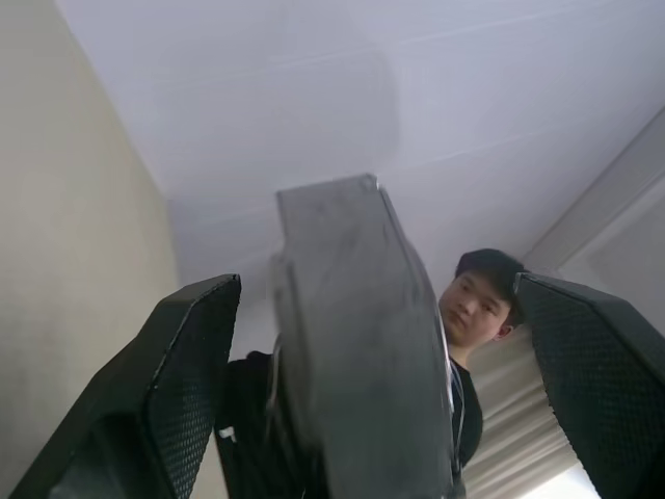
1. Estimate the camera's range to the point at [113, 365]. A rough figure will do.
Approximately 7cm.
2. If I'm looking through this camera, how far away is the point at [528, 278]? A rough figure will do.
Approximately 10cm.
3. depth from camera for the point at [611, 469]
A rough figure will do.
Approximately 7cm.
4. Would you say the point at [533, 313] lies more than 7cm from where the camera is? Reply YES or NO.
YES.
